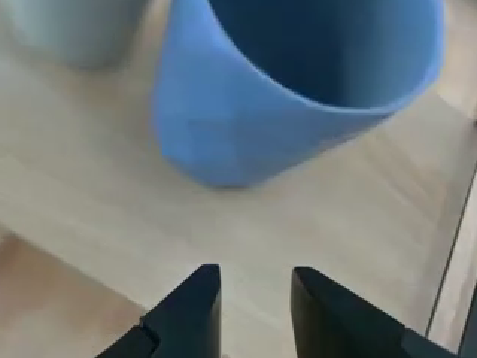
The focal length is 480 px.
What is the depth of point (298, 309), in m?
0.099
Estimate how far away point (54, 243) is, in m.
0.194
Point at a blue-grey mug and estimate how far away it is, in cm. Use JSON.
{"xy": [292, 54], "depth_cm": 20.7}
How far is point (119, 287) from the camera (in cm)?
19.8
